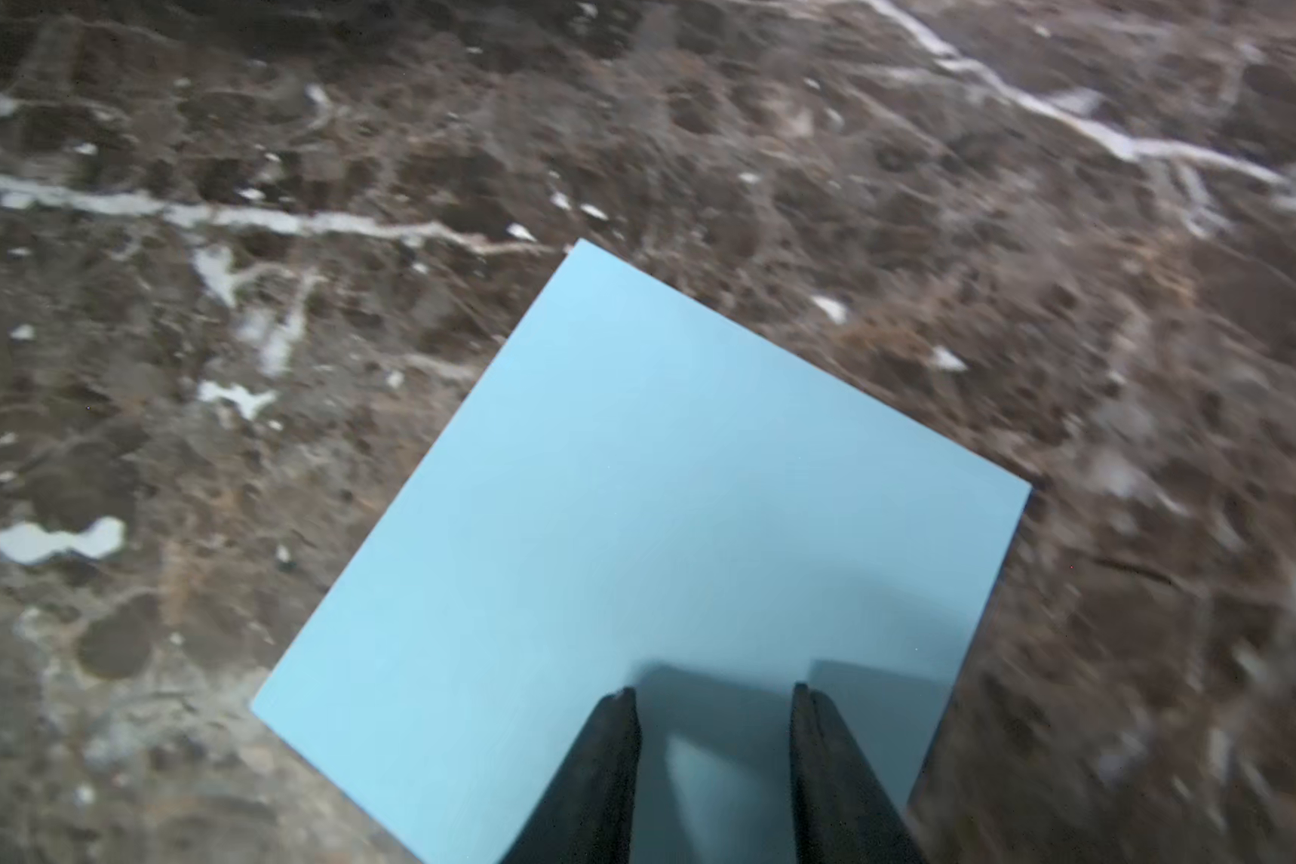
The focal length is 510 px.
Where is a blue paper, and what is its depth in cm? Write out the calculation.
Position in the image: (670, 519)
Endpoints: (399, 494), (915, 776)
Size in pixels = √((915 − 399)² + (776 − 494)²) = 588 px
Real size ≈ 12.2 cm
Depth = focal length × real size ÷ size in pixels = 510 × 12.2 ÷ 588 = 10.6 cm
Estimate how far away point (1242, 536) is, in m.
0.110
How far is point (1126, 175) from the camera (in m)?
0.134
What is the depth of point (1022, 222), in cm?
13.1
